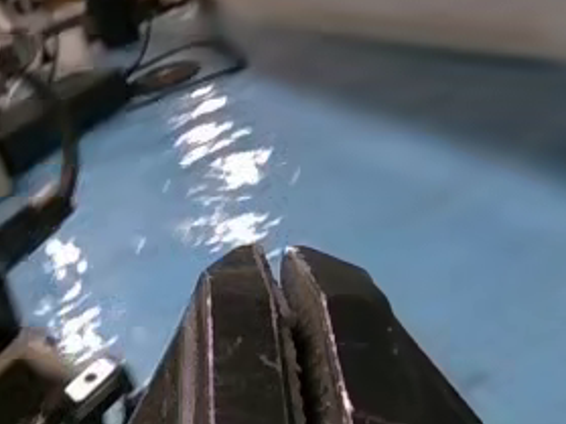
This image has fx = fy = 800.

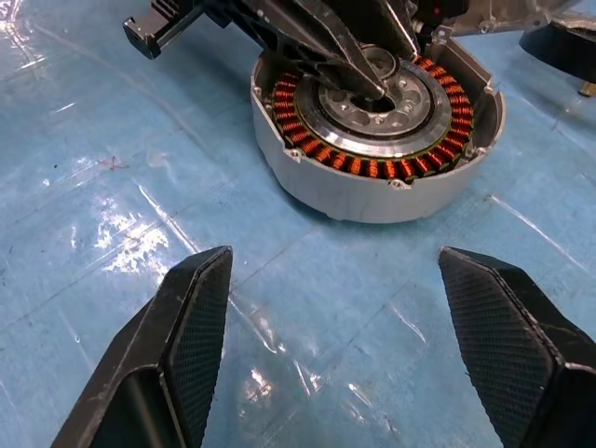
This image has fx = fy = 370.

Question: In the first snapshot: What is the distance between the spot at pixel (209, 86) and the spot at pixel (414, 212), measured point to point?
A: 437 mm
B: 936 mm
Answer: A

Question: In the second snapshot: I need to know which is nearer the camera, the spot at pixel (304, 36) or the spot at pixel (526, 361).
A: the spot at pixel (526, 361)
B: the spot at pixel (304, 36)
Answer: A

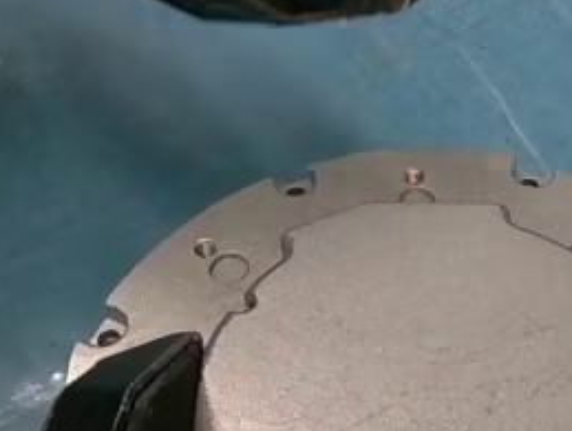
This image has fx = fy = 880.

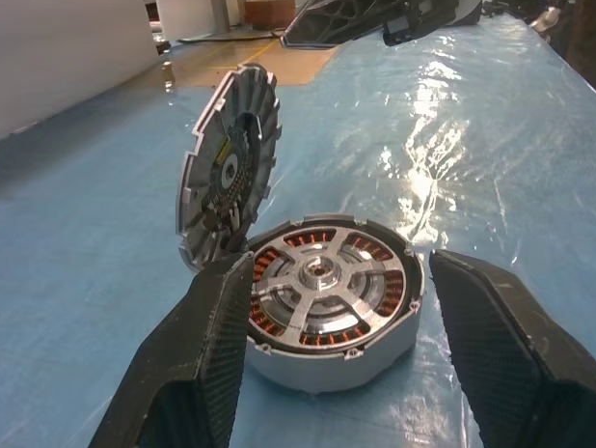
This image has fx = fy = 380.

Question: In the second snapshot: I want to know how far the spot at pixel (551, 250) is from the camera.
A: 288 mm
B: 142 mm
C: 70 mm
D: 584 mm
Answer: B

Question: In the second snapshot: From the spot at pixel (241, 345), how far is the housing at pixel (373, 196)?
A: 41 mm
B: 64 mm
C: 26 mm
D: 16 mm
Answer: B

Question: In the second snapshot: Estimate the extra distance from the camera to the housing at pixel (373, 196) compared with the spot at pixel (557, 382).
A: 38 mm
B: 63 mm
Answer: B

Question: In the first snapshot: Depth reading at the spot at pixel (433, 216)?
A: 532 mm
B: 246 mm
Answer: A

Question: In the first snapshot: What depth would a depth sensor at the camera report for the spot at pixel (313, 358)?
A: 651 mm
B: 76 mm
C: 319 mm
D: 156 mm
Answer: B

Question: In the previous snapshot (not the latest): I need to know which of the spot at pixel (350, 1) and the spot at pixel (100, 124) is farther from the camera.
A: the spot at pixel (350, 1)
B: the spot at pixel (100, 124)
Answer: B

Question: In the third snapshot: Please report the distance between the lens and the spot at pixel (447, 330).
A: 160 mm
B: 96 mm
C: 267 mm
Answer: B

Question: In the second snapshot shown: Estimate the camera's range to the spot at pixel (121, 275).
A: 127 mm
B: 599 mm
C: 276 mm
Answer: A

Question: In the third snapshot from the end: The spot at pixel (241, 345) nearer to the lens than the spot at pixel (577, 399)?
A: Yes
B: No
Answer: B

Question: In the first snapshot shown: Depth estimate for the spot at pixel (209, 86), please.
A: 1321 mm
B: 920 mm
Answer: B

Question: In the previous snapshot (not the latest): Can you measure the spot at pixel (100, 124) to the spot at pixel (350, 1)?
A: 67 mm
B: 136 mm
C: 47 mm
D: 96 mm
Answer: D

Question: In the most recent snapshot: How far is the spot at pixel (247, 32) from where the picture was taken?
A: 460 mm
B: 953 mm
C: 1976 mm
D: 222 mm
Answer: B

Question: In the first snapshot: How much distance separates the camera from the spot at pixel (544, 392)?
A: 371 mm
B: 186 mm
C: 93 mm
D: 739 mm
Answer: A

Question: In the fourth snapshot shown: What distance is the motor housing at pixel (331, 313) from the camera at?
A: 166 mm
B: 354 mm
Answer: A

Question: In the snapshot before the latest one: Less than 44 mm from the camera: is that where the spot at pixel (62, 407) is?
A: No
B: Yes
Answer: A

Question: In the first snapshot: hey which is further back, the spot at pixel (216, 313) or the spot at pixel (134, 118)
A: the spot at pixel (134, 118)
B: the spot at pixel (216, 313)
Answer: A

